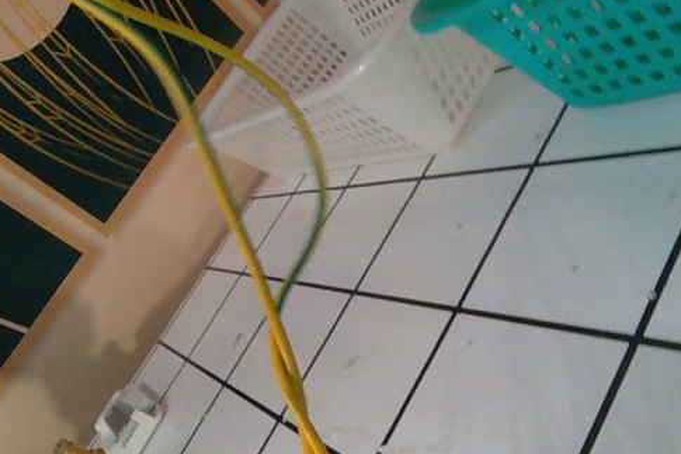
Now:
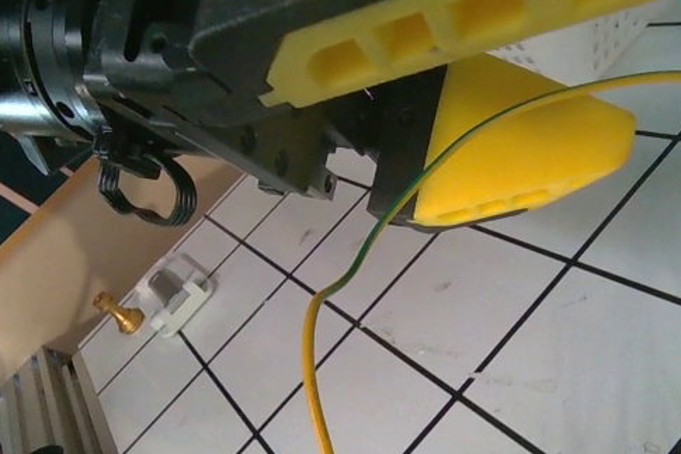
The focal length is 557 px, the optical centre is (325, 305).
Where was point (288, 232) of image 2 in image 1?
[223, 341]
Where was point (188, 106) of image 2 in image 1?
moved
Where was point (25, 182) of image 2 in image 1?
out of view
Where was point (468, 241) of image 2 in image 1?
[368, 312]
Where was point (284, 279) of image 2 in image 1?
[220, 388]
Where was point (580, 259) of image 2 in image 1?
[463, 305]
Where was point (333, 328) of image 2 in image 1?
[261, 427]
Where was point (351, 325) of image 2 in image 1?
[275, 421]
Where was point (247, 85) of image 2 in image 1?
moved
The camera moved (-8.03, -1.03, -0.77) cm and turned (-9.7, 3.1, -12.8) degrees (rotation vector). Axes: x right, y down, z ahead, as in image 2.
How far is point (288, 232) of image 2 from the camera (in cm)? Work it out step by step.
Match in image 1: (223, 341)
Lens distortion: small
Without the rotation = (223, 341) rotated by (9.7, -3.1, 12.8) degrees = (196, 220)
Shift in x = 196 - 288 = -92 px
Pixels from centre = 196 - 325 = -129 px
Depth = (focal length × move right - pixels from centre × move ahead) / shift = (557 × (-8.03) - (-129) × (-0.77)) / (-92) = (-4472.71 - 99.33) / (-92) = -4572.04 / (-92) = 49.7 cm
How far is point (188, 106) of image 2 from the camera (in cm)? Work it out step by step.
Match in image 1: it moved, so can't triangulate
Estimated depth ≈ 9.0 cm
